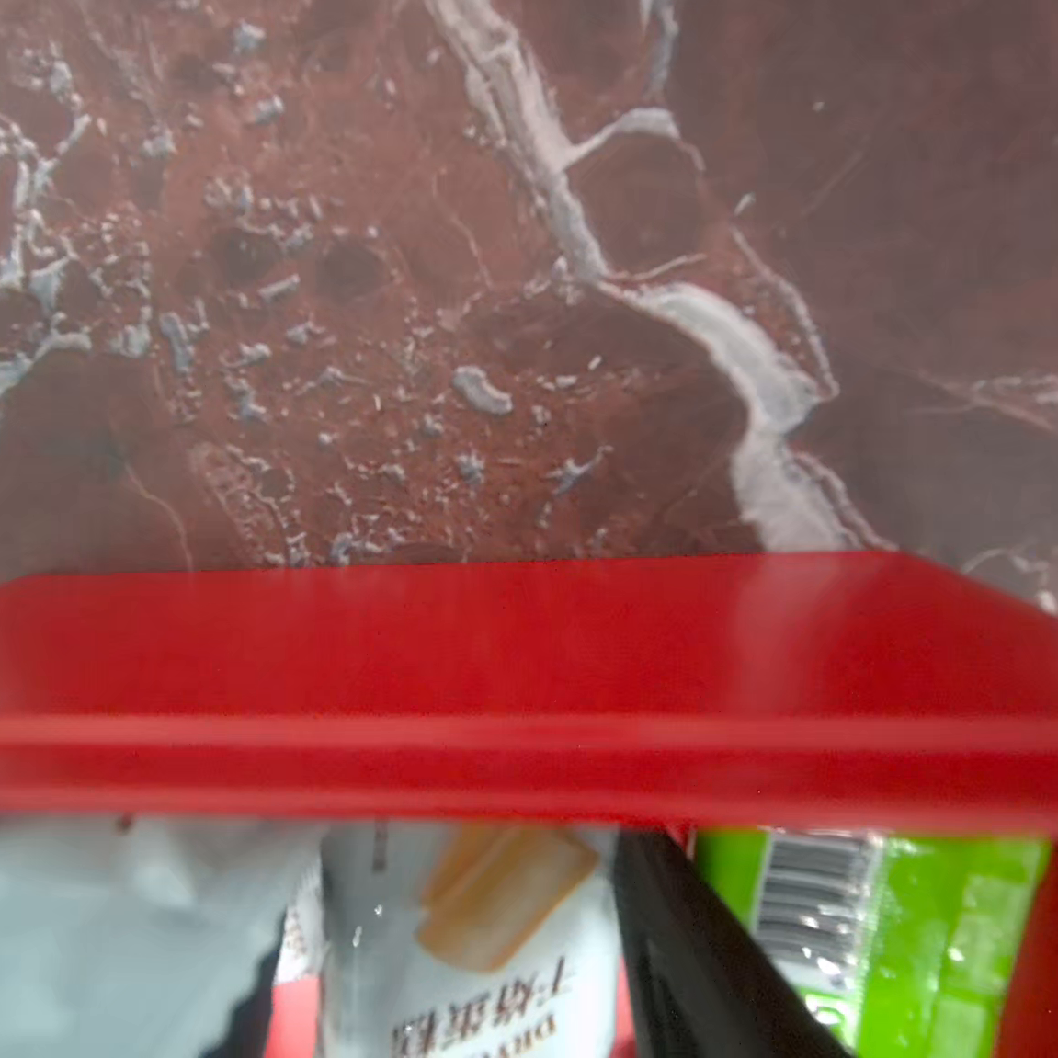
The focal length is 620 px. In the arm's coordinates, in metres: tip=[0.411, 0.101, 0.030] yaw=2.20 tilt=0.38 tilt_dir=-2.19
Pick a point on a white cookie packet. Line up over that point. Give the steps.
White cookie packet: pixel (468, 958)
Spot straight below the gripper: (451, 851)
Gap right in the image ≈ 0.003 m
Gap up in the image ≈ -0.013 m
Image right, in the arm's axes = (cos(yaw), sin(yaw)) = (cos(2.20), sin(2.20)) = (-0.589, 0.808)
Image up, in the arm's axes = (-sin(yaw), cos(yaw)) = (-0.808, -0.589)
Move = gap right × image right + gap up × image up = 0.003 × (-0.589, 0.808) + (-0.013) × (-0.808, -0.589) = (0.009, 0.010) m
Goal = tip + move = (0.411, 0.101) + (0.009, 0.010) = (0.420, 0.111) m
Distance to move = √(0.009² + 0.010²) = 0.013 m
Lined up before moving (within 0.02 m)? 0.013 < 0.02, so yes
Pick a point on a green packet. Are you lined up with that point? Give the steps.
Green packet: pixel (918, 930)
Spot straight below the gripper: (451, 851)
Gap right in the image ≈ 0.067 m
Gap up in the image ≈ -0.005 m
Image right, in the arm's axes = (cos(yaw), sin(yaw)) = (cos(2.20), sin(2.20)) = (-0.589, 0.808)
Image up, in the arm's axes = (-sin(yaw), cos(yaw)) = (-0.808, -0.589)
Move = gap right × image right + gap up × image up = 0.067 × (-0.589, 0.808) + (-0.005) × (-0.808, -0.589) = (-0.035, 0.057) m
Goal = tip + move = (0.411, 0.101) + (-0.035, 0.057) = (0.376, 0.158) m
Distance to move = √((-0.035)² + 0.057²) = 0.067 m
Lined up (within 0.02 m)? 0.067 ≥ 0.02, so no
